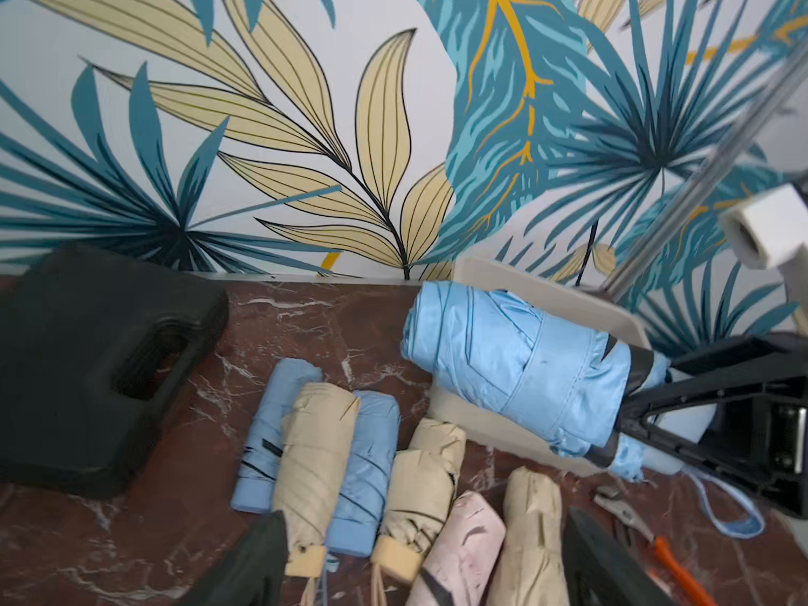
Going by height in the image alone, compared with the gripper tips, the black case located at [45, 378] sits higher.
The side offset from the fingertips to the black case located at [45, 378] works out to 0.34 meters to the left.
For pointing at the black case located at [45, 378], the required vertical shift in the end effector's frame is down.
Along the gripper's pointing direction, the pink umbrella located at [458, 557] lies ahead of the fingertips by 0.15 meters.
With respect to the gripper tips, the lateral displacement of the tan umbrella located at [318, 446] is 0.10 meters to the left.
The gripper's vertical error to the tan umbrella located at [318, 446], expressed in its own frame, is 0.18 meters down.
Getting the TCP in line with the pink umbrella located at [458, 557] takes 0.04 meters to the right and 0.26 meters down.
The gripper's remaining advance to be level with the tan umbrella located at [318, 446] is 0.20 meters.
